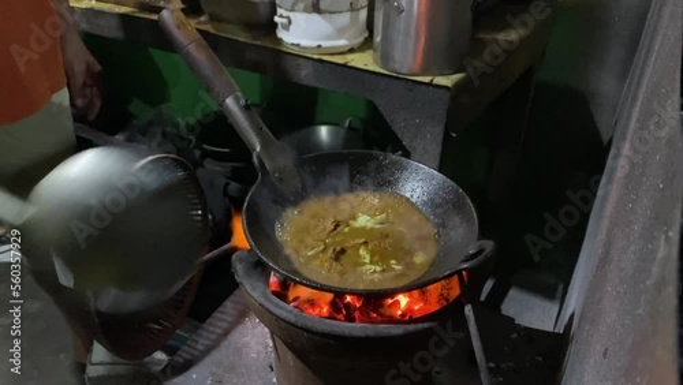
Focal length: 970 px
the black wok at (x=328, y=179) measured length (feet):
2.0
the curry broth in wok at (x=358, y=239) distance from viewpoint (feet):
4.6
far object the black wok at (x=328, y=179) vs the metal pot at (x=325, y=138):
metal pot
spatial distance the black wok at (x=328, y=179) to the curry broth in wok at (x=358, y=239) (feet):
0.5
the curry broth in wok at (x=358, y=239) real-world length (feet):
0.8
